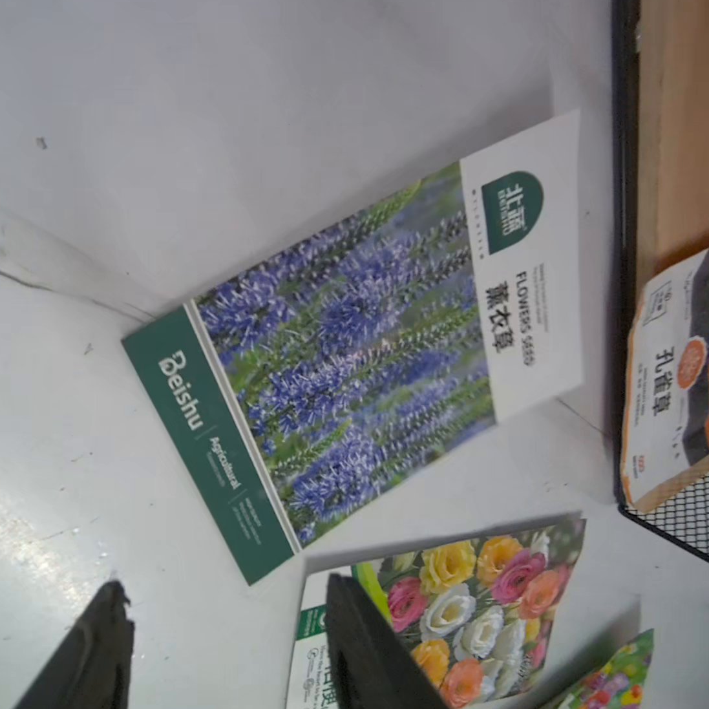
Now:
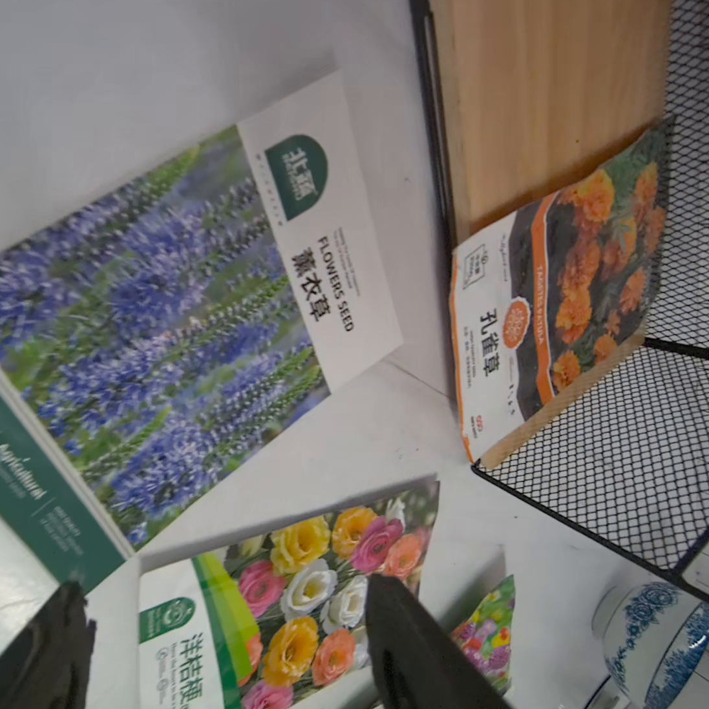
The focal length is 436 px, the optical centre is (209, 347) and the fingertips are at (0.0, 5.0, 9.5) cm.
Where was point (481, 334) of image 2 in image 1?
[655, 371]
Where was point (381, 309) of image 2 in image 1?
[567, 346]
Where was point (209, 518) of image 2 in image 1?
[369, 529]
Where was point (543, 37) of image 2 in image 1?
out of view
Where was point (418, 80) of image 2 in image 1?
[611, 118]
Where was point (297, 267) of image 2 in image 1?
[489, 299]
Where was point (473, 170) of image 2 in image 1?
[664, 206]
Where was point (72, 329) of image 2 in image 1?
[285, 342]
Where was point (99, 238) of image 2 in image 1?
[320, 263]
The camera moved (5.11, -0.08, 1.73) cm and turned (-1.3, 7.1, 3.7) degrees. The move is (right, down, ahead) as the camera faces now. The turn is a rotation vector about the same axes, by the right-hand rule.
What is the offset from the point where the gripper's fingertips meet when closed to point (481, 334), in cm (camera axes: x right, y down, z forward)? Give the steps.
In image 1: (655, 371)
Lens distortion: small
Corrected for the turn = (655, 371) rotated by (1.3, -7.1, -3.7) degrees = (557, 335)
Parallax in x = 557 − 481 = 76 px
Pixels from centre = 557 − 209 = 348 px
Depth = (focal length × move right − pixels from centre × move ahead) / parallax = (436 × 5.11 − 348 × 1.73) / 76 = (2227.96 − 602.04) / 76 = 1625.92 / 76 = 21.4 cm
Right of the camera = (x − centre x) × depth / focal length = (481 − 209) × 21.4 / 436 = 13.4 cm
Down from the camera = (y − centre y) × depth / focal length = (334 − 347) × 21.4 / 436 = -0.6 cm
From the fingertips = (right, down, depth) − fingertips = (13.4, -0.6, 21.4) − (0.0, 5.0, 9.5) = (13.4, -5.6, 11.9) cm
Between the fingers? no
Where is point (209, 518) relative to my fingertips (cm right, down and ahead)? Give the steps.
In image 1: (369, 529)
Lens distortion: small
Corrected for the turn = (369, 529) rotated by (1.3, -7.1, -3.7) degrees = (319, 502)
Parallax in x = 319 − 209 = 110 px
Pixels from centre = 319 − 209 = 110 px
Depth = (focal length × move right − pixels from centre × move ahead) / parallax = (436 × 5.11 − 110 × 1.73) / 110 = (2227.96 − 190.3) / 110 = 2037.66 / 110 = 18.5 cm
Right of the camera ≈ 0.0 cm
Down from the camera ≈ 6.8 cm
From the fingertips = (right, down, depth) − fingertips = (0.0, 6.8, 18.5) − (0.0, 5.0, 9.5) = (0.0, 1.8, 9.0) cm
Between the fingers? no
